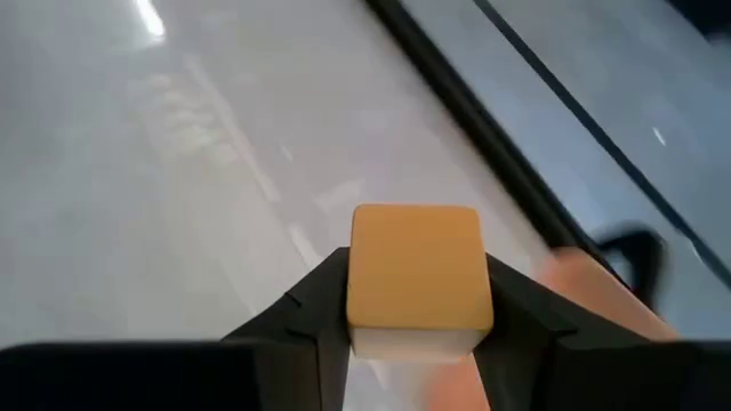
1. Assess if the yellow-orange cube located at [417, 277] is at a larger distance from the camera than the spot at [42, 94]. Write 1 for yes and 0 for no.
0
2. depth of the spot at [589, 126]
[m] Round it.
1.34 m, roughly.
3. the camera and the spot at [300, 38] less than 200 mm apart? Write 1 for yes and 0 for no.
0
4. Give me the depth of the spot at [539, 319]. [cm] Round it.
Somewhere near 6 cm.
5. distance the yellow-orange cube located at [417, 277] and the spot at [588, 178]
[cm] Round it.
About 137 cm.
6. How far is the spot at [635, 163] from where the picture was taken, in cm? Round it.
Around 129 cm.
